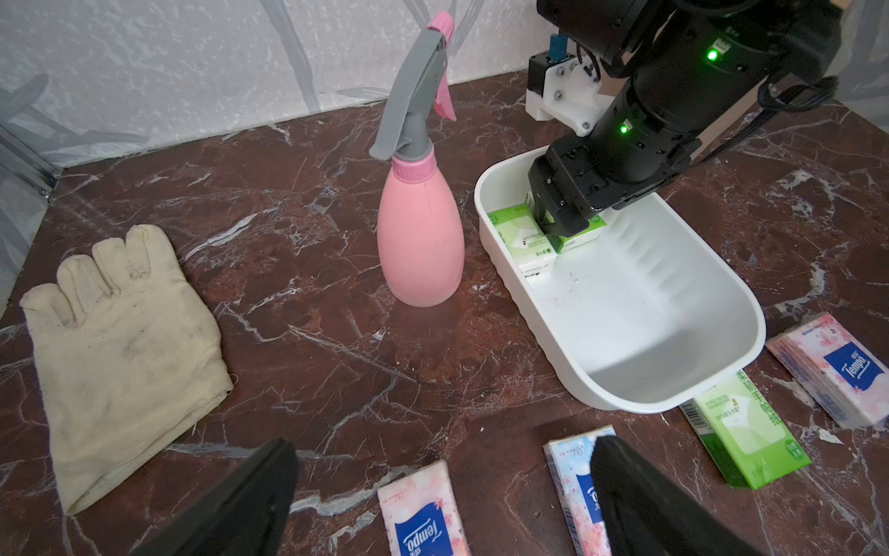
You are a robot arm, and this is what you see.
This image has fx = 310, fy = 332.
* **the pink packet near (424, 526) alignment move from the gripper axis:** 1.2 cm left, 14.5 cm down.
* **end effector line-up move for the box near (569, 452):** 9.3 cm right, 12.4 cm down.
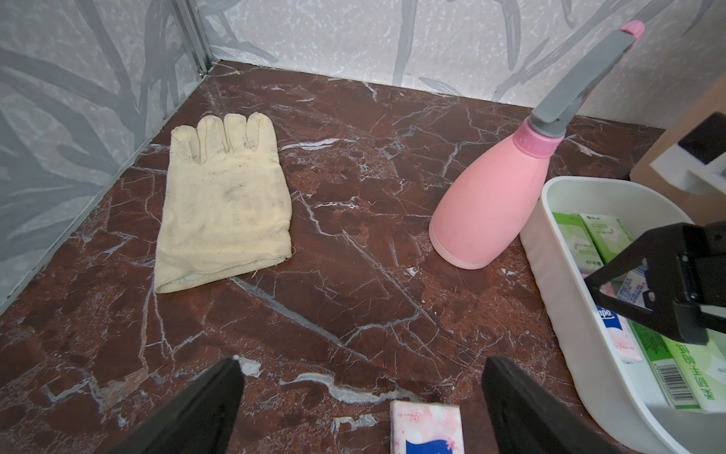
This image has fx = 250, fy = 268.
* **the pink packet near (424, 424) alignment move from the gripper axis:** 4.6 cm right, 11.8 cm down.
